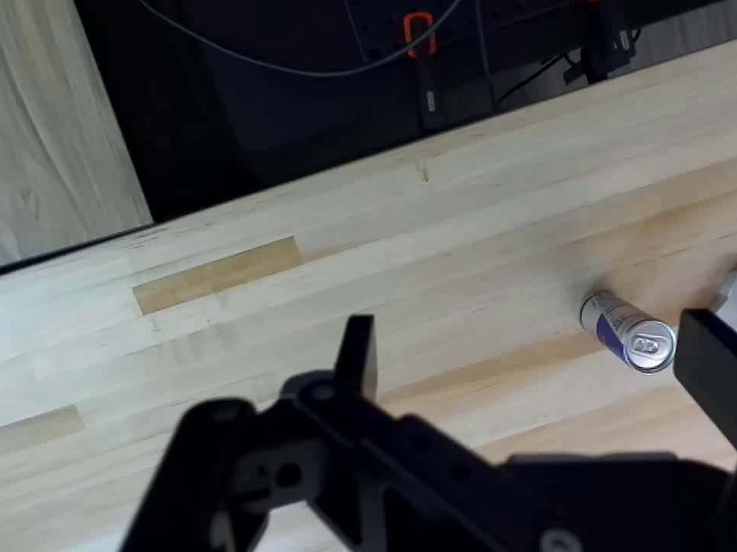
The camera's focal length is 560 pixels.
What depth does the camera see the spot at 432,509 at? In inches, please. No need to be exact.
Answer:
Roughly 3 inches.
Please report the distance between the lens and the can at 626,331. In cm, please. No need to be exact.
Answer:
About 50 centimeters from the camera.
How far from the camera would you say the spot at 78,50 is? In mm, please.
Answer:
Roughly 561 millimeters from the viewpoint.
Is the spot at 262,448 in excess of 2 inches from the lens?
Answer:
Yes.
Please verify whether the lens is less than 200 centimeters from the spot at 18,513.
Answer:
Yes.
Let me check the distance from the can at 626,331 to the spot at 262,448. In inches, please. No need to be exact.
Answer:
It's about 19 inches.
